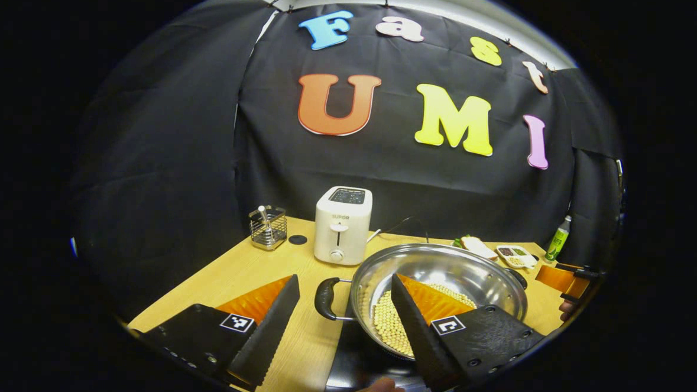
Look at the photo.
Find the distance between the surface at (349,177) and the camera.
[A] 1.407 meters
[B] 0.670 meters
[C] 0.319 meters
B
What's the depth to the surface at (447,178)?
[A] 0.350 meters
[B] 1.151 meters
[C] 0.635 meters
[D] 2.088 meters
C
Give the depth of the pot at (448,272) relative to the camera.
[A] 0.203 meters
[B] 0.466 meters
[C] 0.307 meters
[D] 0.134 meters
C
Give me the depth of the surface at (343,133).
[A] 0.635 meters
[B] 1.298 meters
A
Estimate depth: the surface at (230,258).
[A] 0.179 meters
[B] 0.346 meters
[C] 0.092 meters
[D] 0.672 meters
B
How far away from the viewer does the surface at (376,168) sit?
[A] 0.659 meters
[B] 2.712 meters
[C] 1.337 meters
A
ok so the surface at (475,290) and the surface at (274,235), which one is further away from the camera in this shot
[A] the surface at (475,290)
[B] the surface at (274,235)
B
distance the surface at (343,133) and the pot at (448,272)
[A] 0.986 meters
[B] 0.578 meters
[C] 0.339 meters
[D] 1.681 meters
B
